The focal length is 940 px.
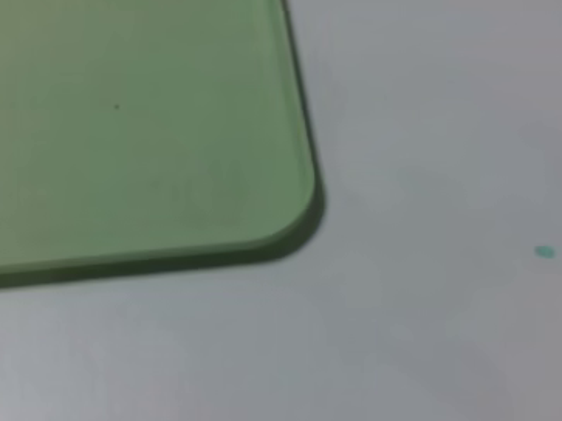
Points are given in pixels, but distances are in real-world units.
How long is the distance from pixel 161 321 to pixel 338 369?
0.248ft

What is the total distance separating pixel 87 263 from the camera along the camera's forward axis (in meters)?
0.40

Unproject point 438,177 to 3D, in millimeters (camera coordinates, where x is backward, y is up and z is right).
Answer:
(-431, 15, 72)

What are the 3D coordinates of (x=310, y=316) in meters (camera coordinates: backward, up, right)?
(-0.395, -0.044, 0.012)

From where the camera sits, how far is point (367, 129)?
1.457ft

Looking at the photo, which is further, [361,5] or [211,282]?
[361,5]

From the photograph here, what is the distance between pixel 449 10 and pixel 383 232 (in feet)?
0.45

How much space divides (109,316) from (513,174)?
0.19 metres

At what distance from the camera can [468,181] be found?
43.0 cm

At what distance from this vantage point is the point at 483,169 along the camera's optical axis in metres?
0.43

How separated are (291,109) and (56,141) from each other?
0.11 m

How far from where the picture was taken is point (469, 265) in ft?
1.34

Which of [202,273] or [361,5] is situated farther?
[361,5]

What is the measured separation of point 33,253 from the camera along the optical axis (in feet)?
1.33

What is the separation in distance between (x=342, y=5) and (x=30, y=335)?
228 mm

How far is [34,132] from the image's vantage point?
0.44m

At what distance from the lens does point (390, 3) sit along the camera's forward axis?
484mm

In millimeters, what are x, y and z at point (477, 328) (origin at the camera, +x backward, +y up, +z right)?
(-394, -49, 81)

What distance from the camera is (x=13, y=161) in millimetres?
429

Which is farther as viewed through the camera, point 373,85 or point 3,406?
point 373,85

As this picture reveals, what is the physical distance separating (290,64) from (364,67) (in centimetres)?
3.7
